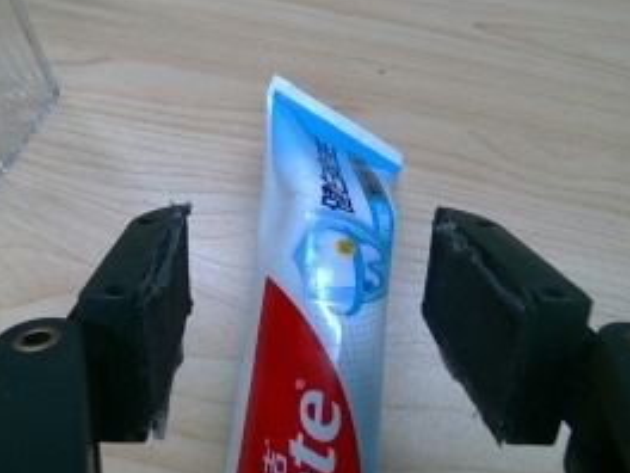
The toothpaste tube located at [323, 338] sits 12.8 cm from the camera.
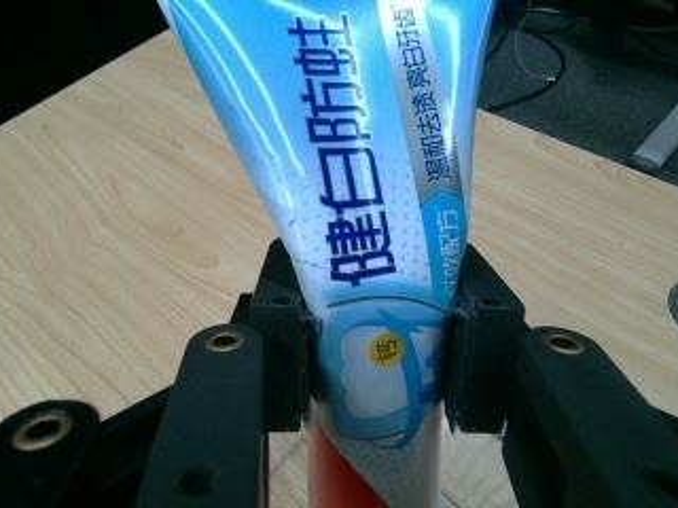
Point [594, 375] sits 6.6 cm from the camera.
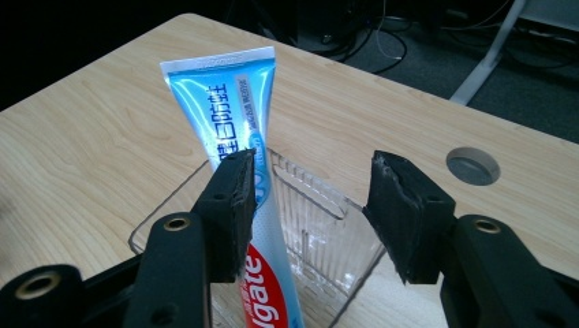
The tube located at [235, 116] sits 15.1 cm from the camera.
